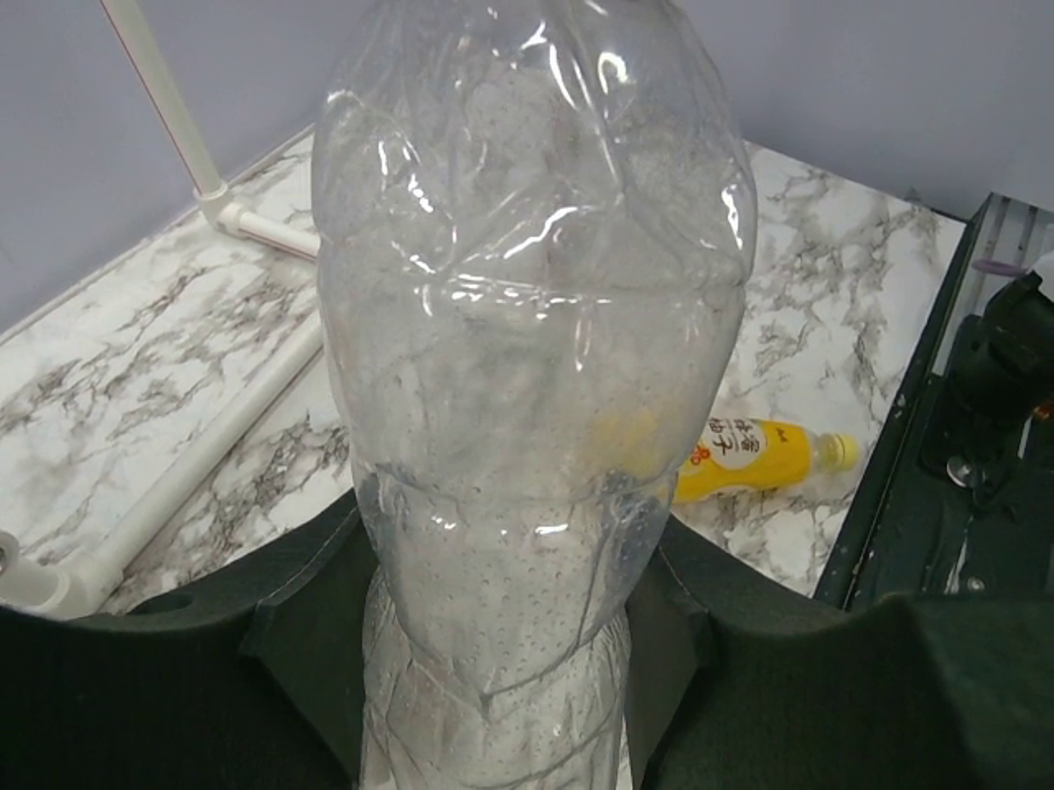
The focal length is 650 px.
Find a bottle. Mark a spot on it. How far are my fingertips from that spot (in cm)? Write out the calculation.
Where the fingertips would meet: at (503, 485), depth: about 14.9 cm
Bottle: at (741, 453), depth: about 47.8 cm
Forward = object depth - fingertip depth = 47.8 - 14.9 = 32.9 cm
Right of the fingertips: about 16.2 cm
Down from the fingertips: about 1.9 cm
Distance = sqrt(forward^2 + right^2 + down^2) = sqrt(32.9^2 + 16.2^2 + 1.9^2) = 36.7 cm
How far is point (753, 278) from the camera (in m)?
0.656
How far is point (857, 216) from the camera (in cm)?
71.6
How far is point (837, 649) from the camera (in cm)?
4.1
